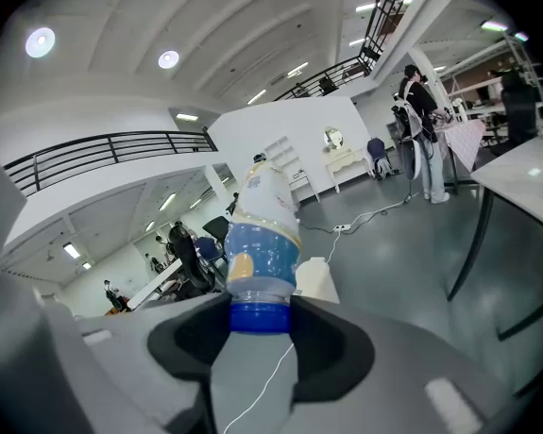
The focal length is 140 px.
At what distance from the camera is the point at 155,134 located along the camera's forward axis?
9.048 feet

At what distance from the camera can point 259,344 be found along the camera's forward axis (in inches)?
36.87

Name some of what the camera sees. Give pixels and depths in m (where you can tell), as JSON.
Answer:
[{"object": "bottle", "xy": [261, 240]}, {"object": "bin", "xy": [317, 279], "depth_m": 0.790}]

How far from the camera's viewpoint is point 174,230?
4.466ft

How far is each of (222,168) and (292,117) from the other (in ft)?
12.177

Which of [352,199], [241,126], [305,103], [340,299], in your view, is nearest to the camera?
[340,299]

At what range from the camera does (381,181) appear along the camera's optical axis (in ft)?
8.659

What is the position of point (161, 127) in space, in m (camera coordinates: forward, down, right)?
(3.042, -2.591, -3.057)

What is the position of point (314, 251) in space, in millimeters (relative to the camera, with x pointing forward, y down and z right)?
(1809, 446, 571)

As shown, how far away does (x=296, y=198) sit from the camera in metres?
4.232

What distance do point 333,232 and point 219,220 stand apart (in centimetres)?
162.8

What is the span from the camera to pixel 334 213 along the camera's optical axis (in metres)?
2.520

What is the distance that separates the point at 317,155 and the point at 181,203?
6.311 m

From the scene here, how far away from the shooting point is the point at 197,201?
7.798m

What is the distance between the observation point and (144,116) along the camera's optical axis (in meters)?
2.636

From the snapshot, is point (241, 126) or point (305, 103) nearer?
point (305, 103)

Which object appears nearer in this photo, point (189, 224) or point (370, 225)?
point (370, 225)

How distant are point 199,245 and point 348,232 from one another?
7.946 feet
